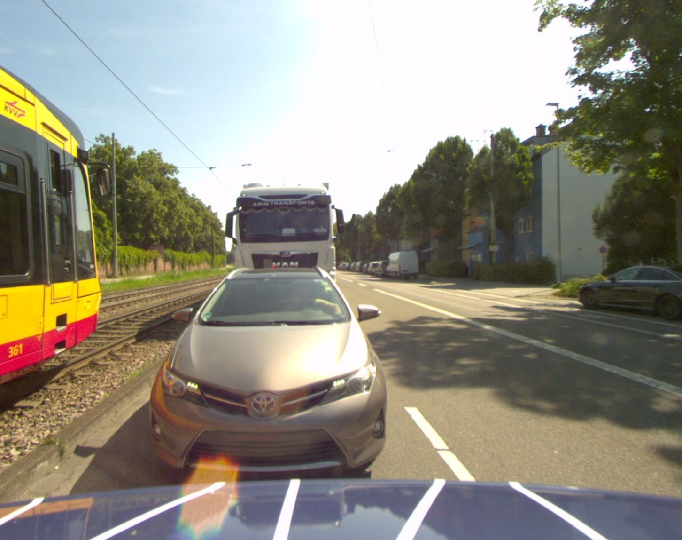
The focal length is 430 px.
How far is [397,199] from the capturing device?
2478 inches

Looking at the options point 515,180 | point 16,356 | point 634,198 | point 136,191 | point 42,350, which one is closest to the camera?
point 16,356

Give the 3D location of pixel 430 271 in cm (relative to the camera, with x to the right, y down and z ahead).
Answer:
(887, 14, 4569)

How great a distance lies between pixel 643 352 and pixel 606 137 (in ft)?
28.6

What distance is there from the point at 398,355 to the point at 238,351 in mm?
4428

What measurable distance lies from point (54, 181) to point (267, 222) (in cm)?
768

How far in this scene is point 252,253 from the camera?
391 inches

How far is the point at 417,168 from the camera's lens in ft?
144

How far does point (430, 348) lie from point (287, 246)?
159 inches

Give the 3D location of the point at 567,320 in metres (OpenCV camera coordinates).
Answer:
(6.08, 1.36, 12.45)

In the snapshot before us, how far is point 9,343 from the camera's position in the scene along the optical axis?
3.80 m

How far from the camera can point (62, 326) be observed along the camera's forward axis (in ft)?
15.5

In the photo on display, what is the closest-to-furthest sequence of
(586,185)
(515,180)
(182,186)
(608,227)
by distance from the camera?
(608,227) < (515,180) < (586,185) < (182,186)

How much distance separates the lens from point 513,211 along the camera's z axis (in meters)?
31.8

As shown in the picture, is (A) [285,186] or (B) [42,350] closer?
(B) [42,350]

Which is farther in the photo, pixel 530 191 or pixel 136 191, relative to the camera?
pixel 136 191

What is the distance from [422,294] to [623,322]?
9001mm

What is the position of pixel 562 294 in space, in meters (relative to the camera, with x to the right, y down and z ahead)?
(9.58, 1.05, 20.07)

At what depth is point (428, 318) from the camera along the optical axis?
12.0 m

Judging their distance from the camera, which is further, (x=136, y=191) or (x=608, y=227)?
(x=136, y=191)

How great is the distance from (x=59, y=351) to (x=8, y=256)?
178cm

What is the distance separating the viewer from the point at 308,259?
10059 millimetres

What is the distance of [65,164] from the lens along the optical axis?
499 centimetres
